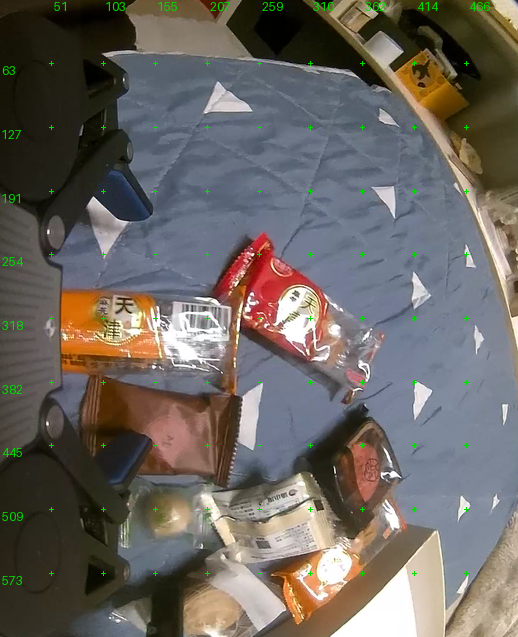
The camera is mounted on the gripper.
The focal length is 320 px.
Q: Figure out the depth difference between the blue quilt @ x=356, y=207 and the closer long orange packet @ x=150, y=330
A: 5.0 inches
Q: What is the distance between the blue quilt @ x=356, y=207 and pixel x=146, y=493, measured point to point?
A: 10.9 inches
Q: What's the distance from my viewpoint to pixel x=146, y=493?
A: 5.9 inches
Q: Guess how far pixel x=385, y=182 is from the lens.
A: 12.0 inches
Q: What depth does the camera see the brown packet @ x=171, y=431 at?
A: 6.3 inches
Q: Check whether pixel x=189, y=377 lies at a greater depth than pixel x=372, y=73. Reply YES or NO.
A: NO
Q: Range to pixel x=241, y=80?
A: 9.2 inches
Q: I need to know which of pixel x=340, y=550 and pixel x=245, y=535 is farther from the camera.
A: pixel x=340, y=550
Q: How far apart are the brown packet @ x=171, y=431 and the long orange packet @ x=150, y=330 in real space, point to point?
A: 2.3 inches
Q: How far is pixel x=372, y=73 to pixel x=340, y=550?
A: 28.9 inches
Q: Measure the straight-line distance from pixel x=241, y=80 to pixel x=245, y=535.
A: 14.1 inches
